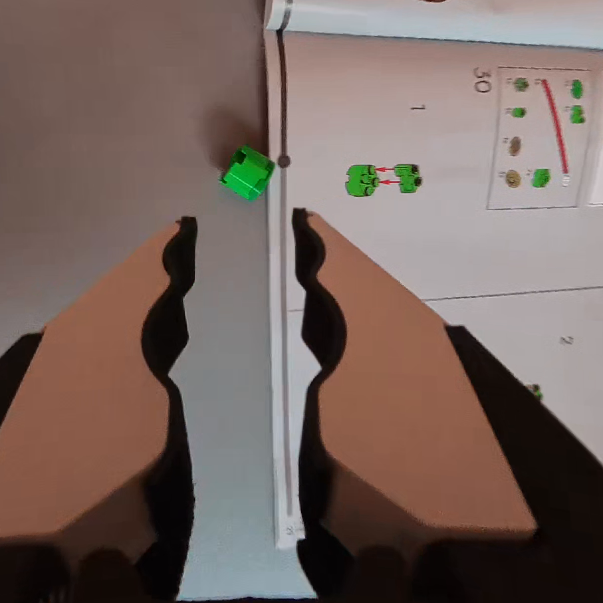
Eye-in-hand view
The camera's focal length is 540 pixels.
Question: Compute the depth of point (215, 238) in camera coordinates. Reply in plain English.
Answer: About 18.8 centimeters.

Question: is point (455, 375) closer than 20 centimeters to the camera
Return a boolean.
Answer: True

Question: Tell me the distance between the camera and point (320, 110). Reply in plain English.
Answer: It's about 18.8 centimeters away.

